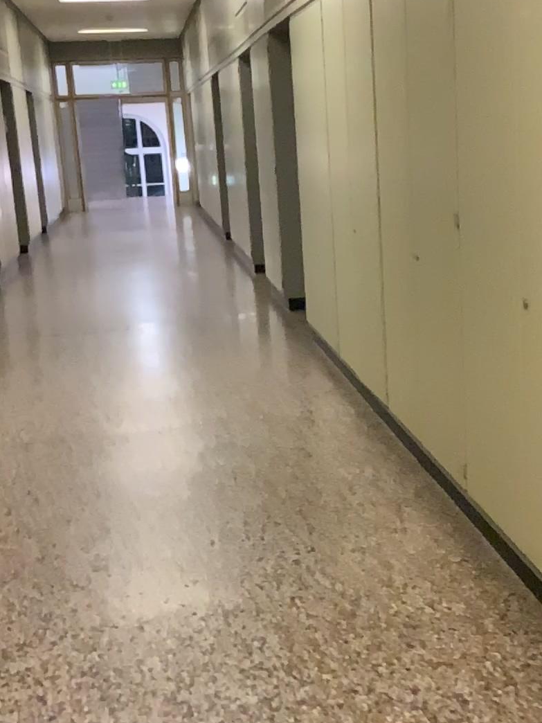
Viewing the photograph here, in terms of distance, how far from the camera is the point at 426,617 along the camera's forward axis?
3.40 meters

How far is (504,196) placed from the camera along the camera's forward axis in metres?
3.28

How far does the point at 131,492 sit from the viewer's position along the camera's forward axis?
473 cm

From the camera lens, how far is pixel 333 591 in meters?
3.64

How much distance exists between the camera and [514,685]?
296 cm

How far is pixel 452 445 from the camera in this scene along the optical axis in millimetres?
4158

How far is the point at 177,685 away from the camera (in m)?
3.13

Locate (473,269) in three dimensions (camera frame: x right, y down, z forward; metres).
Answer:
(0.68, -0.31, 3.67)

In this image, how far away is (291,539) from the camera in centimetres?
410

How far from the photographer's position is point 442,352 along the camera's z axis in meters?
4.17
